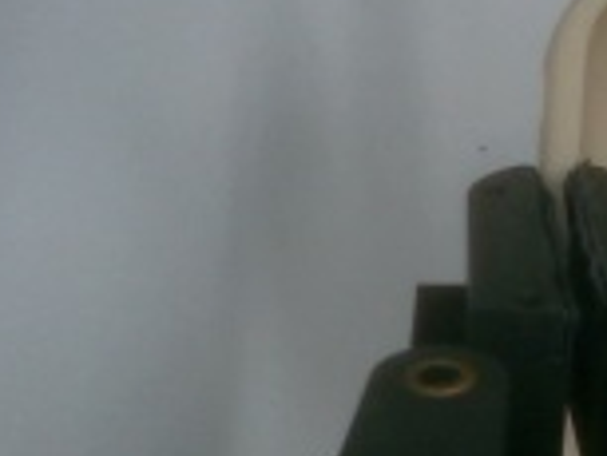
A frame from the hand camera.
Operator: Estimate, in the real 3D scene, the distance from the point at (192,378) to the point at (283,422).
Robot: 19 mm
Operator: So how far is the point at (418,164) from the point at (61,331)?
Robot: 79 mm
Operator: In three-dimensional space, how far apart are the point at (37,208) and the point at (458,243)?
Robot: 84 mm
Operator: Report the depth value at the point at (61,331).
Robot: 170 mm
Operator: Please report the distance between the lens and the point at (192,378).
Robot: 169 mm
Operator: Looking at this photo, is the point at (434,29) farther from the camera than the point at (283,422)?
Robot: yes
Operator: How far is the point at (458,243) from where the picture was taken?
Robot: 186 mm
